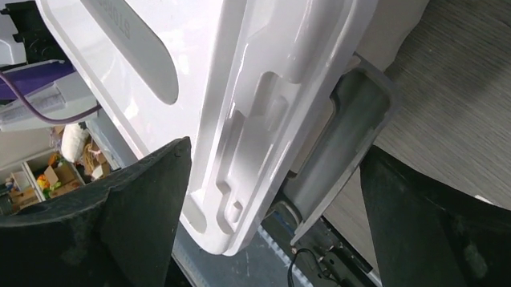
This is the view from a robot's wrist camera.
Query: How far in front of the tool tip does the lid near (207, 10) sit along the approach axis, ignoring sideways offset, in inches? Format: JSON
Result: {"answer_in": 0.9}
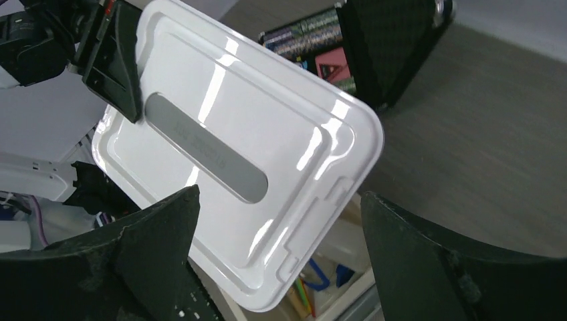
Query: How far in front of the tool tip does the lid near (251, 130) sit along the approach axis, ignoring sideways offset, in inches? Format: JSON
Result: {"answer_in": 4.1}
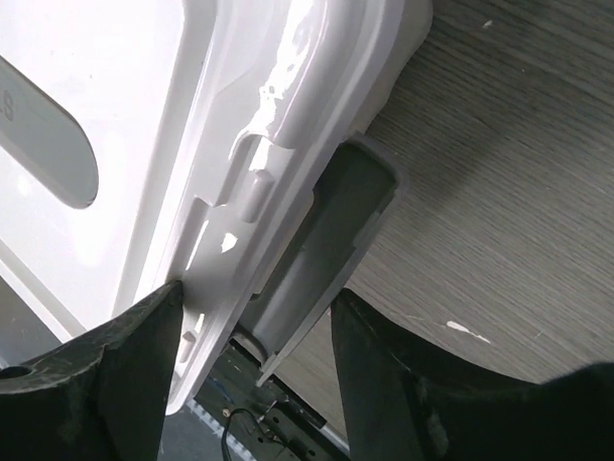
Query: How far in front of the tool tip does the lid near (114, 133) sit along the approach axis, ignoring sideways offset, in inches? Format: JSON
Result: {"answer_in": 1.0}
